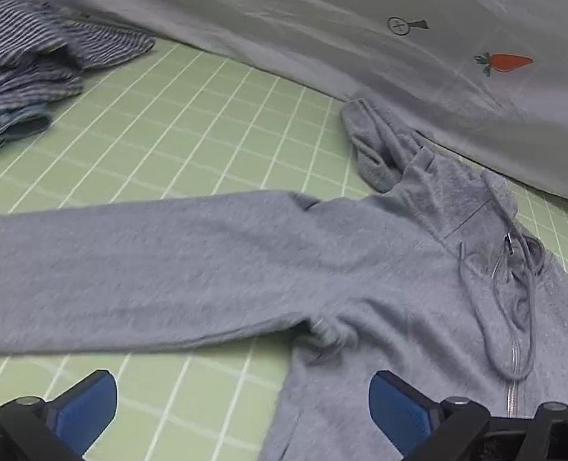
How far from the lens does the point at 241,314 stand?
0.320 metres

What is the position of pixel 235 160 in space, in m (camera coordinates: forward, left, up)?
(0.444, 0.048, 0.071)

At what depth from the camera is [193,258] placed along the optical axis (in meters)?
0.346

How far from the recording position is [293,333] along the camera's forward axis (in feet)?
1.050

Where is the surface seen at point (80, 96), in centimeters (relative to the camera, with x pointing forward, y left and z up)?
(46.1, 23.1, 16.0)

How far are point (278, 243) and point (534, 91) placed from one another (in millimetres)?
404

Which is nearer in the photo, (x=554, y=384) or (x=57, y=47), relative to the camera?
(x=554, y=384)

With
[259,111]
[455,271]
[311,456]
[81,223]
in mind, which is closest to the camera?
[311,456]

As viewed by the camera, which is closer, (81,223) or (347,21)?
(81,223)

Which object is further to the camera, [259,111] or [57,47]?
[259,111]

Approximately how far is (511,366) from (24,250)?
422mm

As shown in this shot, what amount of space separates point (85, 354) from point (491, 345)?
32.6 centimetres

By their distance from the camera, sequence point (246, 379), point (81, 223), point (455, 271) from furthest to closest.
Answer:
point (455, 271)
point (81, 223)
point (246, 379)

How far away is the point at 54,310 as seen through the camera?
0.283 meters

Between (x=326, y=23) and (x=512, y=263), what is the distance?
369 millimetres

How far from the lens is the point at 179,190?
397 millimetres

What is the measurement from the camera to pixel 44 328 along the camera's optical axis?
0.271 m

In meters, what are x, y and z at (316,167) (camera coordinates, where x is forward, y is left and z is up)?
(0.471, -0.035, 0.067)

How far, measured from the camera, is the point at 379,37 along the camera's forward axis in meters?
0.527

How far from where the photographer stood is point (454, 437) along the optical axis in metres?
0.078

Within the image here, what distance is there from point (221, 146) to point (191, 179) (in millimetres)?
63

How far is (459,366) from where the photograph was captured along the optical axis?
33.3 centimetres

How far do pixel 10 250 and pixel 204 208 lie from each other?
169 mm
